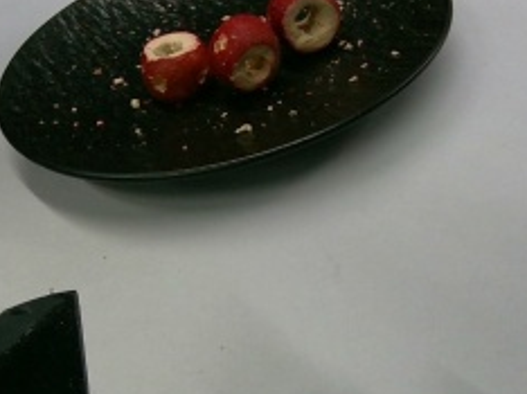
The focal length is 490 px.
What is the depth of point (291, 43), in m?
0.211
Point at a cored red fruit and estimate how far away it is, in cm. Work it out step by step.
Location: (246, 43)
Edge pixels: (210, 52), (278, 52)
Apparent size = 278 - 210 = 68 px
True size ≈ 2.7 cm
Distance = focal length · true size / apparent size = 490 · 2.7 / 68 = 19.5 cm
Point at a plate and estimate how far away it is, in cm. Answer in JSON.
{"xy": [82, 122], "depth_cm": 20.7}
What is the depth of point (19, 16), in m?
0.333
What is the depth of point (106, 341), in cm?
15.2
